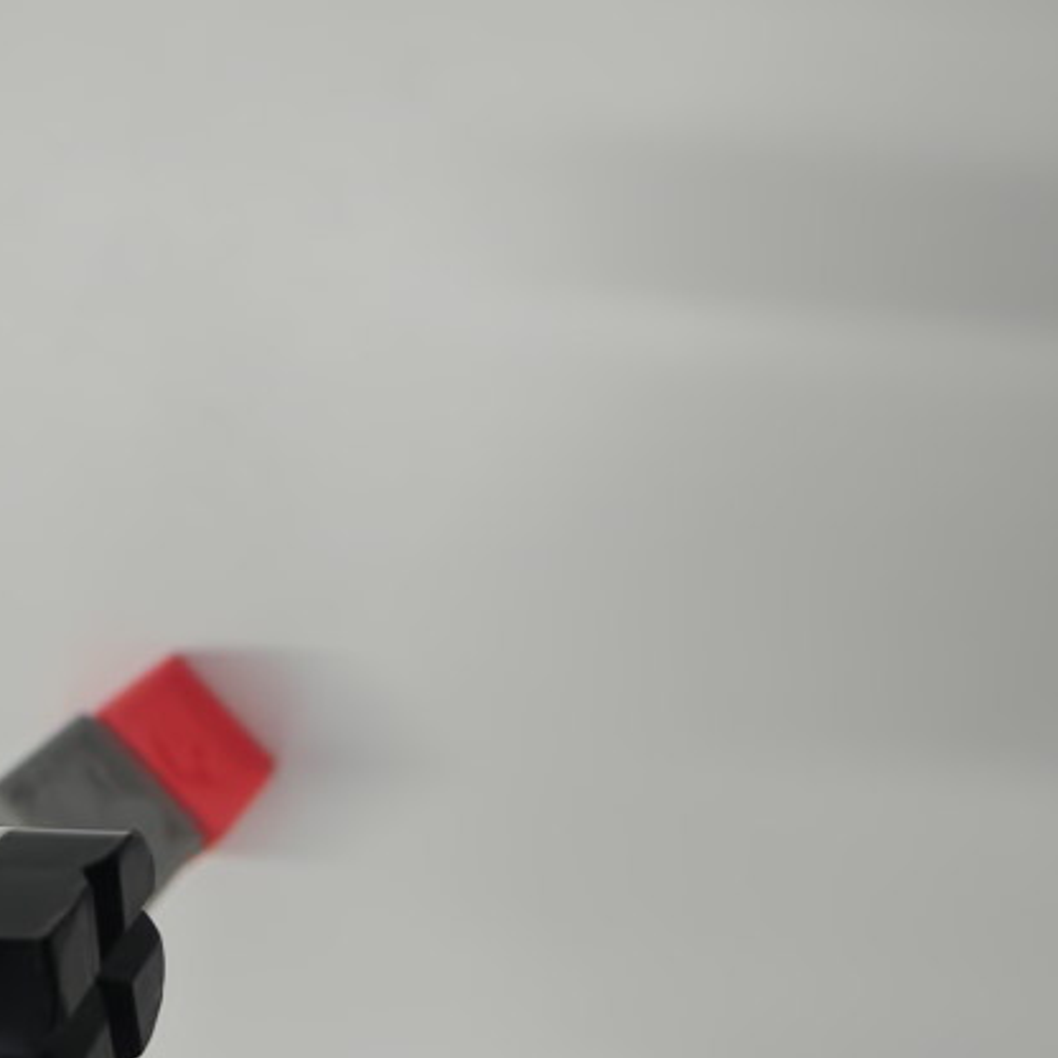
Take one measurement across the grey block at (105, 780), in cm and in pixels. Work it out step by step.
Physical size ≈ 5.3 cm
Opposite edges: (64, 729), (178, 872)
Size in pixels = √((178 - 64)² + (872 - 729)²) = 183 px
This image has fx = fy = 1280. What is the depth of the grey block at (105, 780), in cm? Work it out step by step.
Distance from the camera = focal length · physical size / size in pixels = 1280 · 5.3 / 183 = 37.1 cm
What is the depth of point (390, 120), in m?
0.398
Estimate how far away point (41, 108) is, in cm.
39.9
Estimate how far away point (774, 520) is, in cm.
42.6
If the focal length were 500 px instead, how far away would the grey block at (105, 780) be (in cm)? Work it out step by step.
Distance from the camera = focal length · physical size / size in pixels = 500 · 5.3 / 183 = 14.5 cm
